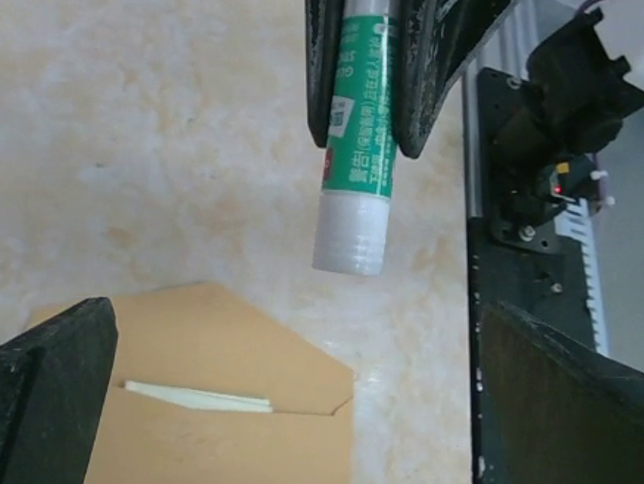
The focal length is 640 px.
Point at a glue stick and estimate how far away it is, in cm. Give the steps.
Pixel: (353, 211)
Endpoints: (329, 118), (390, 125)
Apparent size = sqrt((390 - 329)^2 + (125 - 118)^2) = 61 px
Actual size: about 1.7 cm
Distance = focal length * actual size / apparent size = 640 * 1.7 / 61 = 17.8 cm
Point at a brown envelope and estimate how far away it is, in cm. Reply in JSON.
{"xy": [215, 483], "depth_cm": 38.9}
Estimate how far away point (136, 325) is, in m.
0.41
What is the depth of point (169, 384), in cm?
40.5
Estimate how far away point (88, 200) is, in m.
0.44
